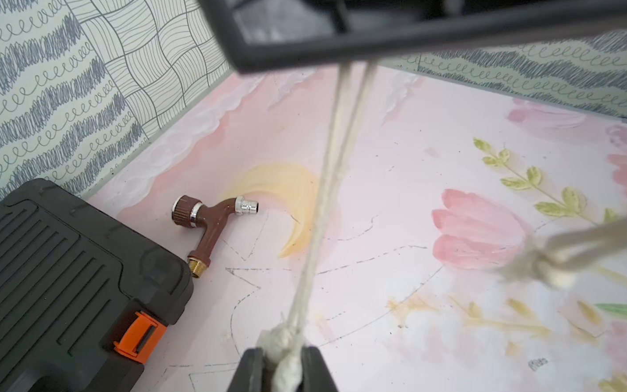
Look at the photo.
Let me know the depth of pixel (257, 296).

13.1 in

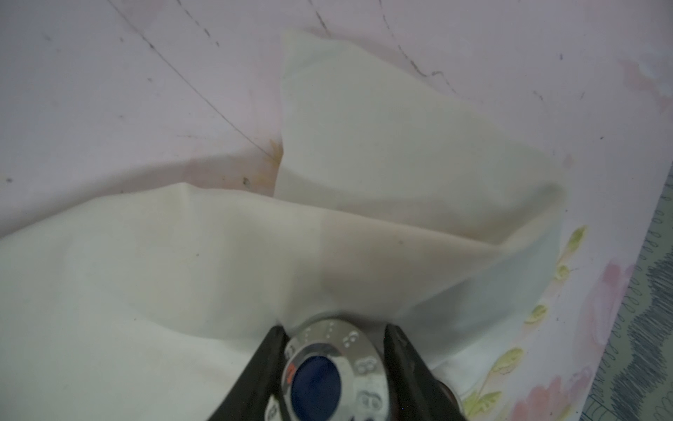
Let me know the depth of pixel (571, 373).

9.8 in

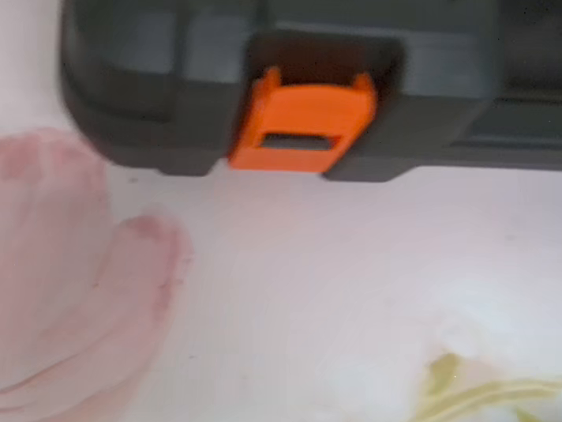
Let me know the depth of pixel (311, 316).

8.1 in

